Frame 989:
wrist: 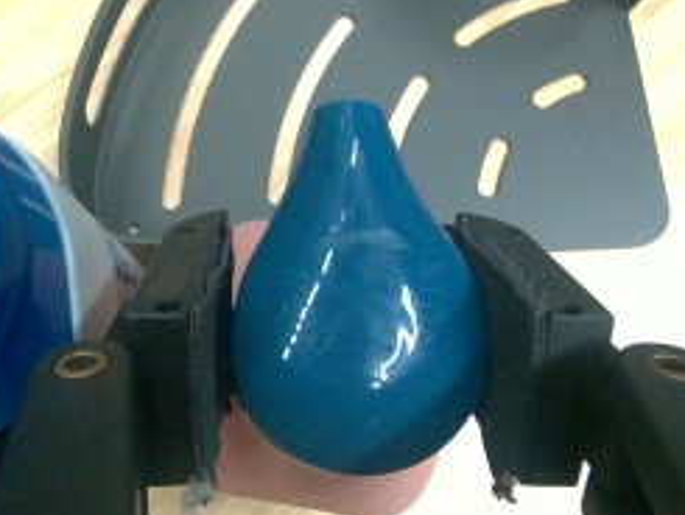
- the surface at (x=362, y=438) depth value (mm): 87
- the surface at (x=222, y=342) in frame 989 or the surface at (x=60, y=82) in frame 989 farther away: surface at (x=60, y=82) in frame 989
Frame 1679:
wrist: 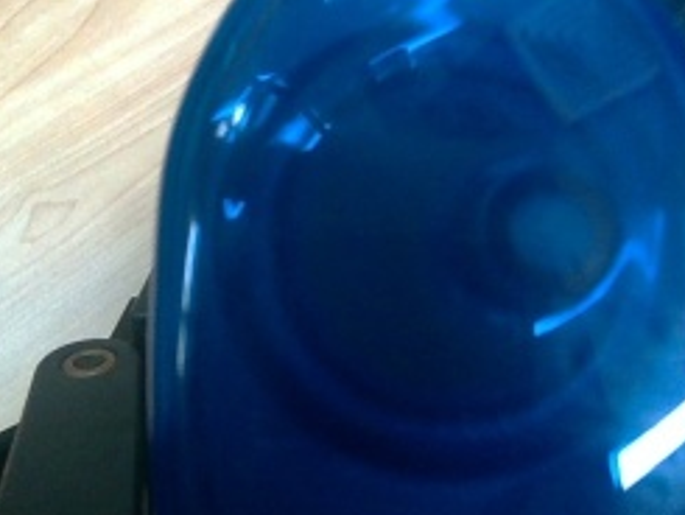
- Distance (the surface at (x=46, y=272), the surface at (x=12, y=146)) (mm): 47
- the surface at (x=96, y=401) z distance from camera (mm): 69
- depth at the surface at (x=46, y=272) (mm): 192
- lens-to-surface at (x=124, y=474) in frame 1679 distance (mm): 59
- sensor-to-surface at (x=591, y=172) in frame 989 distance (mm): 248
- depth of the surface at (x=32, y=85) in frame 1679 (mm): 206
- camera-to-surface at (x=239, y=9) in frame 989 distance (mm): 248
